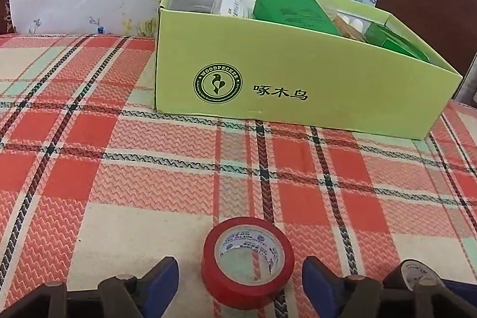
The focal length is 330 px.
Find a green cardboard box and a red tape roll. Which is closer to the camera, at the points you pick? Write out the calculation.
Green cardboard box: pixel (217, 66), depth ≈ 22.6 cm
Red tape roll: pixel (253, 234), depth ≈ 17.2 cm
Depths: 17.2 < 22.6
Answer: red tape roll
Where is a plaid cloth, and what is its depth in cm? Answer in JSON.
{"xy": [37, 162], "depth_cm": 19.2}
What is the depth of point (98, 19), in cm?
34.9
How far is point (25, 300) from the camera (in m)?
0.08
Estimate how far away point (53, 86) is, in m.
0.25
